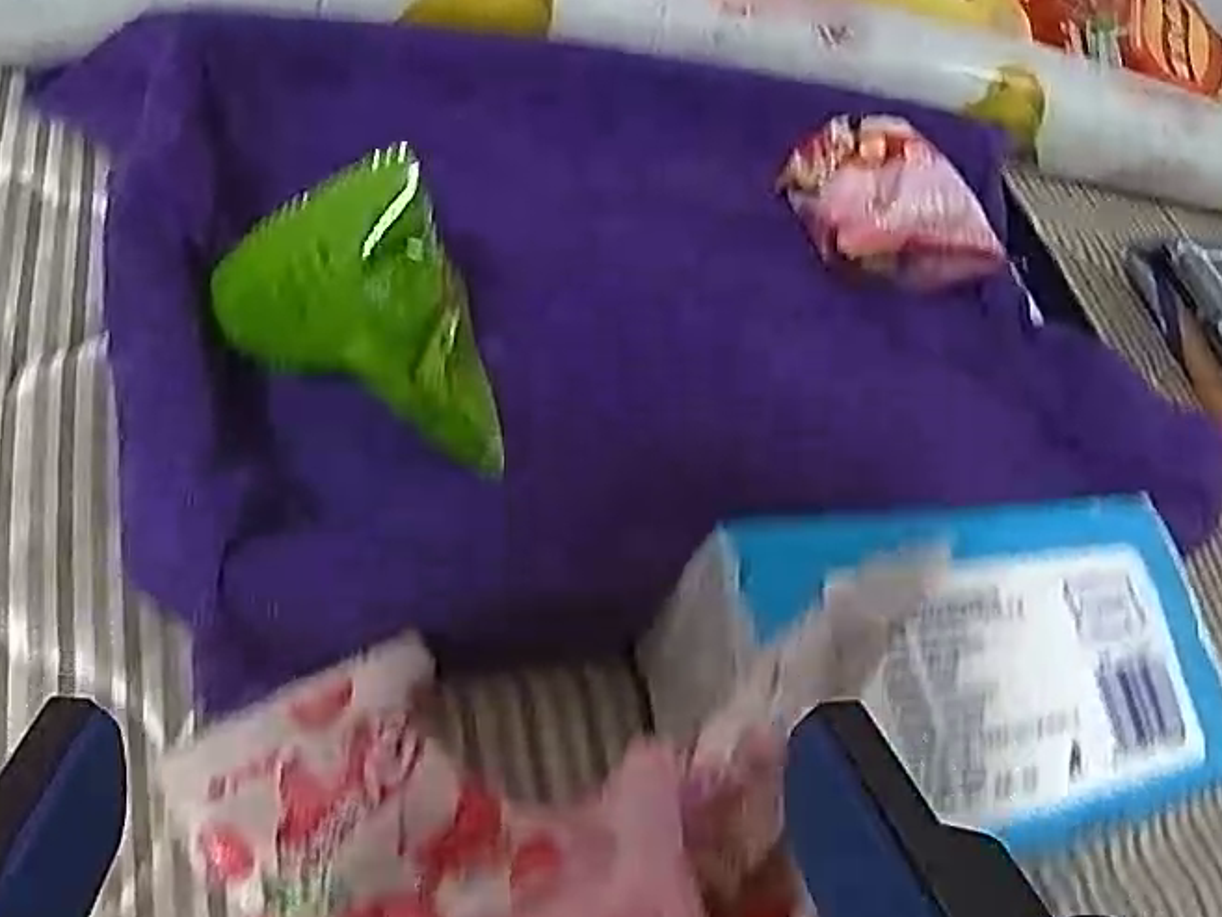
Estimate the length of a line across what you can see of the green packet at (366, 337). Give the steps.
True size ≈ 5.3 cm
Opposite edges: (272, 373), (467, 300)
Apparent size = √((467 − 272)² + (373 − 300)²) = 208 px
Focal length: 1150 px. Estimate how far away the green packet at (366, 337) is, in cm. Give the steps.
Distance from the camera = focal length × true size / apparent size = 1150 × 5.3 / 208 = 29.3 cm
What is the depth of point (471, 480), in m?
0.303
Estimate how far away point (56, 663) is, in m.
0.249
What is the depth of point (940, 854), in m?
0.084
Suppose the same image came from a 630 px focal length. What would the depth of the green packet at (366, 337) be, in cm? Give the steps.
Distance from the camera = focal length × true size / apparent size = 630 × 5.3 / 208 = 16.1 cm
